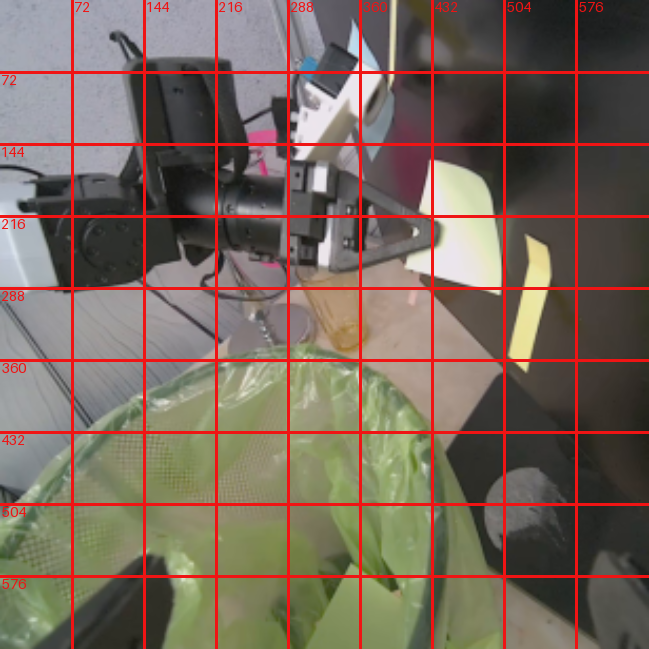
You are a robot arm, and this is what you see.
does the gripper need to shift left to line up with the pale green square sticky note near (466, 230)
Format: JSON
{"result": false}
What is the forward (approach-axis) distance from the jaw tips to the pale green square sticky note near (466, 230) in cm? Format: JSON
{"result_cm": 21.9}
